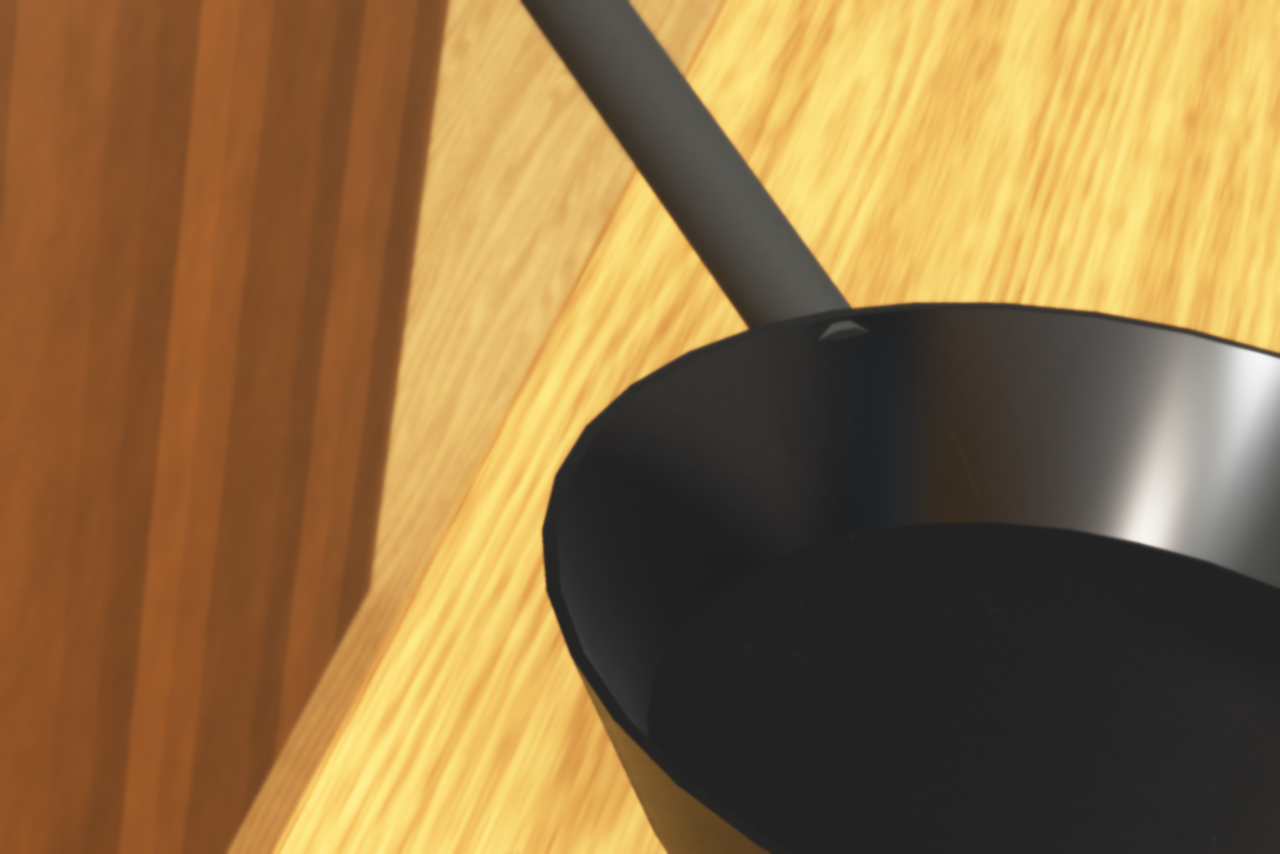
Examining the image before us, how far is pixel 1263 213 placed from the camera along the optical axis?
102.7 centimetres

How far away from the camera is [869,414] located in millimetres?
858

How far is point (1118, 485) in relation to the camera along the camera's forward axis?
2.858 ft

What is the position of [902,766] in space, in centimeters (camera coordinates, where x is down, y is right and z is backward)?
(6.8, 5.3, -78.5)

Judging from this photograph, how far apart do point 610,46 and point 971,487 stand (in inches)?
5.45

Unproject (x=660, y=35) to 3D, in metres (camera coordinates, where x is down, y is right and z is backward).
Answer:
(-0.314, 0.016, -3.133)

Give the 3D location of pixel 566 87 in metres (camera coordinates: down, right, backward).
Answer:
(-0.263, -0.057, -3.030)

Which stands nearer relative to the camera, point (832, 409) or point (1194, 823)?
point (1194, 823)

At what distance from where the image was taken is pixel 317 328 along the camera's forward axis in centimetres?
206.3

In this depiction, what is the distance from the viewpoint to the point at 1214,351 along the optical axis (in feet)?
2.85

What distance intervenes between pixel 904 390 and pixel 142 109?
2.647 ft

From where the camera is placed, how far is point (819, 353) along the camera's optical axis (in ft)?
2.79

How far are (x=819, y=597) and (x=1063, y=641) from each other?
53mm

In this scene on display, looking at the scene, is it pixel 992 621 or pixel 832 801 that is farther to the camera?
pixel 992 621

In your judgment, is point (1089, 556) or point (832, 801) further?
point (1089, 556)

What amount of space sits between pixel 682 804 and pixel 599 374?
217mm

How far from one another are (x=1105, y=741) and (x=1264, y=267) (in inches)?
9.18

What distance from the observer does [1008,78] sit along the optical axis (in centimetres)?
107.4

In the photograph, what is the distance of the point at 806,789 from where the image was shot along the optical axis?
77.4 cm

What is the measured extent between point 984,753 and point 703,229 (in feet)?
0.50

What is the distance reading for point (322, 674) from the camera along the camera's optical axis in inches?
91.32
